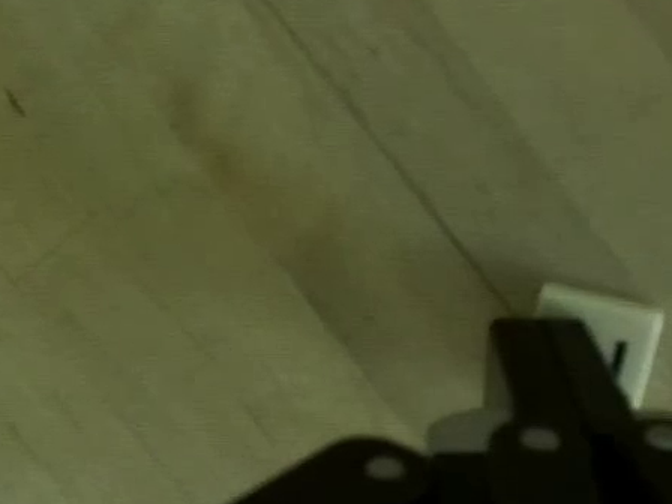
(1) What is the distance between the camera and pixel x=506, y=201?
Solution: 172mm from the camera.
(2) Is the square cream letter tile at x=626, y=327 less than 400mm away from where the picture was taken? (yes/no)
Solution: yes
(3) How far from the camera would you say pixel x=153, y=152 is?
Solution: The depth is 188mm.
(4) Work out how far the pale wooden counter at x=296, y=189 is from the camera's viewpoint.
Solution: It's roughly 182mm from the lens.
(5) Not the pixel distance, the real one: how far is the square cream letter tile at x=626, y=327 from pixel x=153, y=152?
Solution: I get 83mm.
